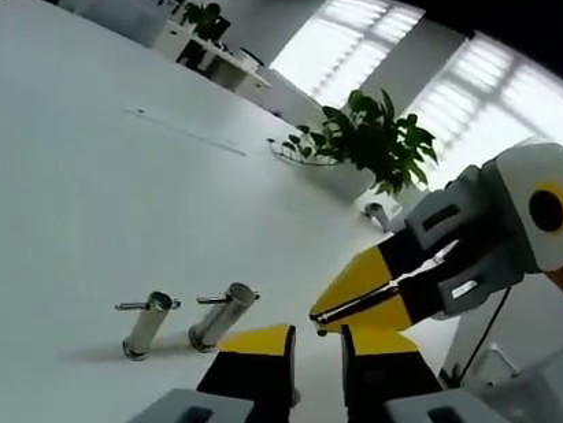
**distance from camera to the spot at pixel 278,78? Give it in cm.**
378.0 cm

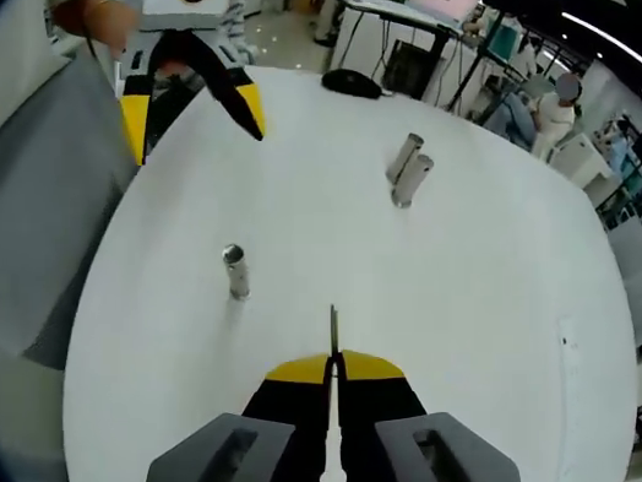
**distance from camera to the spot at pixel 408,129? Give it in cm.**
38.1 cm

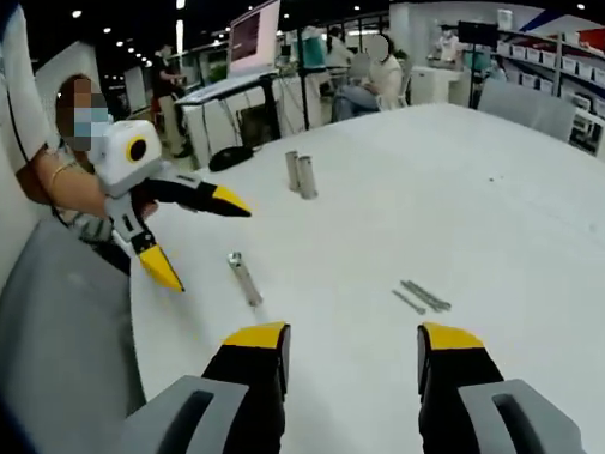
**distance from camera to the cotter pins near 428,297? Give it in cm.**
21.7 cm

